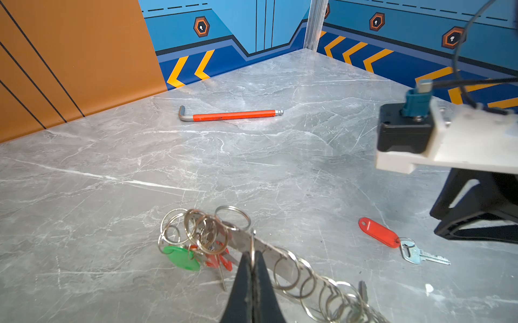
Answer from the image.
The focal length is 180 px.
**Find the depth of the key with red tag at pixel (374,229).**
9.4 in

